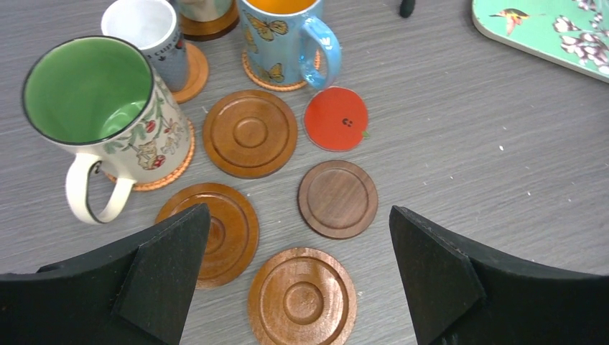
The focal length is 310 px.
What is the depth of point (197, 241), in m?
0.13
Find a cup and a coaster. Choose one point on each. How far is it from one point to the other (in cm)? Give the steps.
Cup: at (102, 109), depth ≈ 32.8 cm
Coaster: at (303, 298), depth ≈ 31.2 cm
Offset across the image ≈ 28.9 cm
Depth offset = 32.8 − 31.2 = 1.6 cm
Straight-line distance = √(offset across the image² + depth offset²) = √(28.9² + 1.6²) = 28.9 cm
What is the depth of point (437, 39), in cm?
42.7
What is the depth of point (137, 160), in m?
0.28
